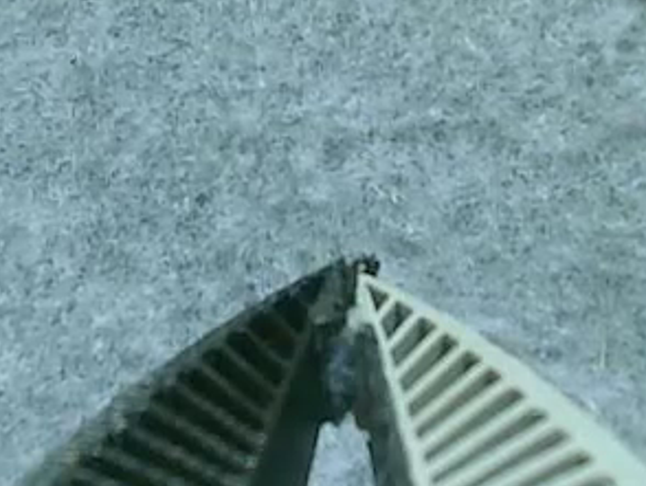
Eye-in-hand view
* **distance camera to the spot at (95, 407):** 18.1 cm
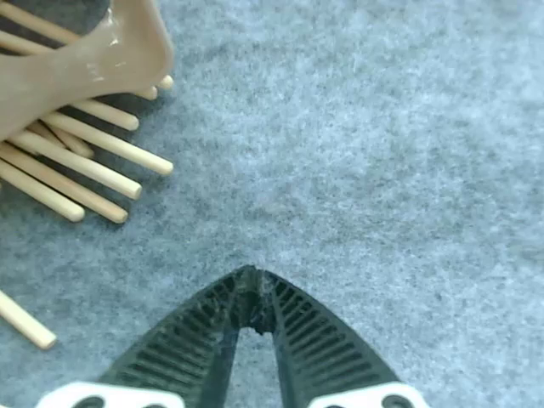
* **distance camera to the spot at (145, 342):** 9.0 cm
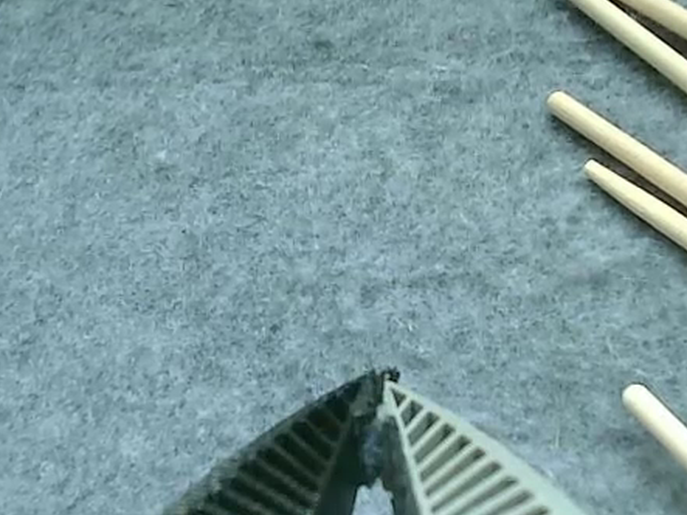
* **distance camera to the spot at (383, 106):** 19.3 cm
